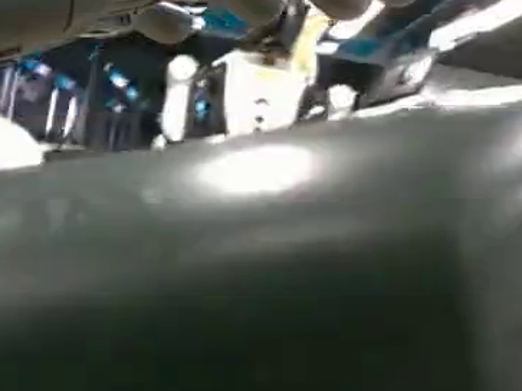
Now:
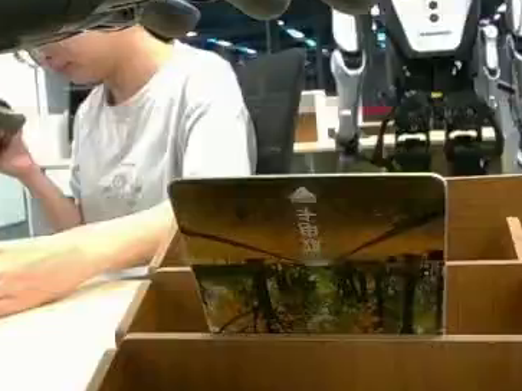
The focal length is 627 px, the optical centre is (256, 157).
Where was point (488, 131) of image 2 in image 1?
hidden
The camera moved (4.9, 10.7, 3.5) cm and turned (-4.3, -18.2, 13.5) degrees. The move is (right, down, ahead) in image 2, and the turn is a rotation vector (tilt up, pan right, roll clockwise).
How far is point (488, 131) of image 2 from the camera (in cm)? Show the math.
In image 1: hidden, so can't triangulate
Depth by eye ~ 190.9 cm
